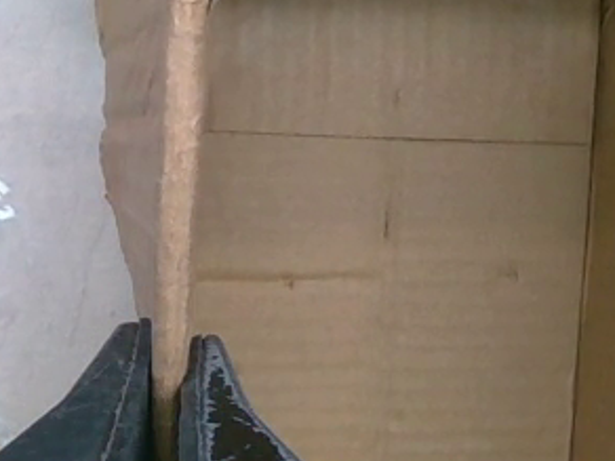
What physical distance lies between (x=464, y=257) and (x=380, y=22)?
7.2 cm

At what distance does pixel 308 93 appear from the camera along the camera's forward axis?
253 mm

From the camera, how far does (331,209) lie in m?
0.260

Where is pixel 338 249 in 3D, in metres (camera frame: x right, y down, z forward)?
(0.008, 0.005, 0.262)

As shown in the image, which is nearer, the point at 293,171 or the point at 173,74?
the point at 173,74

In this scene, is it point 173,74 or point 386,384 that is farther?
point 386,384

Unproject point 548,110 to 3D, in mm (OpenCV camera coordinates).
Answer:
(68, -35, 267)

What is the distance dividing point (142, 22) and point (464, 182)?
5.85 inches

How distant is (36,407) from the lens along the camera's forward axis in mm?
324

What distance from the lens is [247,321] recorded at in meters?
0.259

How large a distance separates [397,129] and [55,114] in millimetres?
140

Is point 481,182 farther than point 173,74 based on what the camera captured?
Yes

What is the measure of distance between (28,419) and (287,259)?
13.0 cm

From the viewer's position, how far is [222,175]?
0.826 ft

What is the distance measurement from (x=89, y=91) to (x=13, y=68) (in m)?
0.029

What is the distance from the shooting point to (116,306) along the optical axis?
0.334 metres

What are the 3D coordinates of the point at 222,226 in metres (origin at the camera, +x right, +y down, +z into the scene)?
(-0.024, -0.001, 0.253)

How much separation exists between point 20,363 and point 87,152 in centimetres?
8.1

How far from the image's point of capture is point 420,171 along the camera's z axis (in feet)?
0.864

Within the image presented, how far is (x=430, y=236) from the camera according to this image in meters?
0.267

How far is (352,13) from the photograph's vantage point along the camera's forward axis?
0.251m
